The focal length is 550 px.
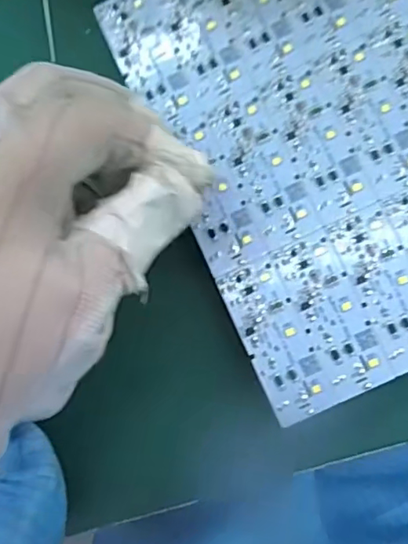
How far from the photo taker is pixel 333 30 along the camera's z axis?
0.22 meters

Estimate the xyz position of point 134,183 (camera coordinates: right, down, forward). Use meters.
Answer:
(-0.021, -0.027, 0.174)

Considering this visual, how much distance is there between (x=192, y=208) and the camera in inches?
7.29

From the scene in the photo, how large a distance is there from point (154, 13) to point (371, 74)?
95 mm

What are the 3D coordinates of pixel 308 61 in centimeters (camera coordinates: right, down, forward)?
(4.3, -8.6, 22.3)

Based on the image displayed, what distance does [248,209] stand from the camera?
0.22m

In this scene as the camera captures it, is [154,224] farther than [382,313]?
No

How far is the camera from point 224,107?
22.9cm

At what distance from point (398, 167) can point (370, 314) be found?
2.32 inches

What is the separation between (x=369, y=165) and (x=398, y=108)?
0.03 m

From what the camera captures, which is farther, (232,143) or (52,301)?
(232,143)

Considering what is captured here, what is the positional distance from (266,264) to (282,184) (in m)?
0.03

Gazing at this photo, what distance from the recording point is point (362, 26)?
220mm

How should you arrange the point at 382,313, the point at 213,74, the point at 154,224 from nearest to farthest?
the point at 154,224 < the point at 382,313 < the point at 213,74

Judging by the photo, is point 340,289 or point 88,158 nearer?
point 88,158

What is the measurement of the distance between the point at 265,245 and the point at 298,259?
0.047 feet

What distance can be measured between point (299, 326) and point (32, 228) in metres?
0.11

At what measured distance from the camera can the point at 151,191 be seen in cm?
17.2

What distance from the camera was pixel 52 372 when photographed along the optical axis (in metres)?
0.15

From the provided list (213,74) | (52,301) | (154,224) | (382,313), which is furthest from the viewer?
(213,74)

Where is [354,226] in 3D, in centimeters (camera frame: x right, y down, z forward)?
(5.9, -1.8, 21.3)

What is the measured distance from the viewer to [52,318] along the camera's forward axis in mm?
151

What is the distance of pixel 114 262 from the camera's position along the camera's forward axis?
16.5 centimetres
